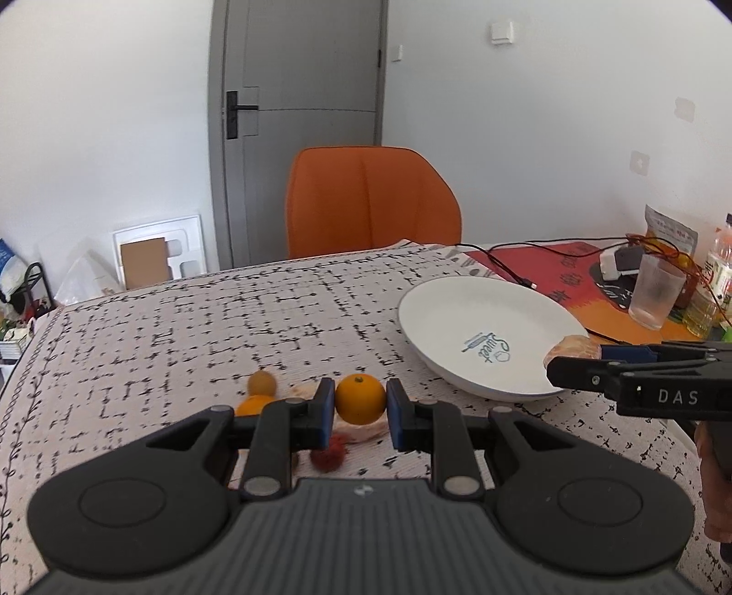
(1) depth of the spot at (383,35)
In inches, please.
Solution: 54.4
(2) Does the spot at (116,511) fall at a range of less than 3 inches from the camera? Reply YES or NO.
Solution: YES
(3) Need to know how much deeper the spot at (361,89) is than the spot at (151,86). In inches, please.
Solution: 17.0
